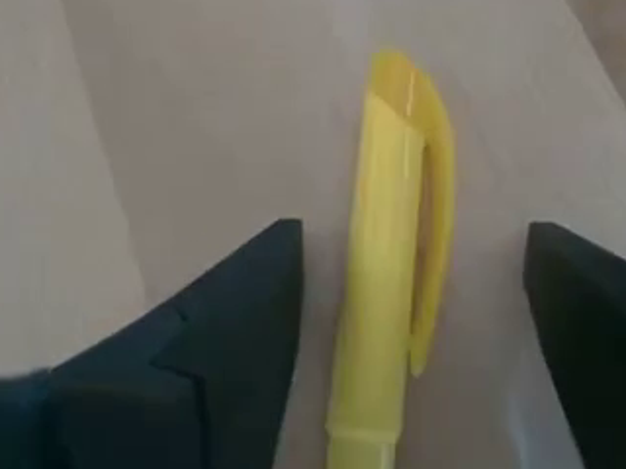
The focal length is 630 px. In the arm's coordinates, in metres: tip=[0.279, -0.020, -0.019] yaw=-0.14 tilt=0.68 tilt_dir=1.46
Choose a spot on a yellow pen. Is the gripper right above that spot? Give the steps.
Yellow pen: pixel (394, 290)
Where the gripper would land: (429, 261)
Gap right in the picture ≈ -0.006 m
Gap up in the picture ≈ -0.006 m
Picture right, in the arm's axes = (cos(yaw), sin(yaw)) = (cos(-0.14), sin(-0.14)) = (0.990, -0.140)
Picture up, in the arm's axes = (-sin(yaw), cos(yaw)) = (0.140, 0.990)
Move = gap right × picture right + gap up × picture up = -0.006 × (0.990, -0.140) + (-0.006) × (0.140, 0.990) = (-0.007, -0.005) m
New position = tip + move = (0.279, -0.020) + (-0.007, -0.005) = (0.272, -0.025) m
Distance to move = √((-0.007)² + (-0.005)²) = 0.009 m
Lined up (within 0.02 m)? 0.009 < 0.02, so yes
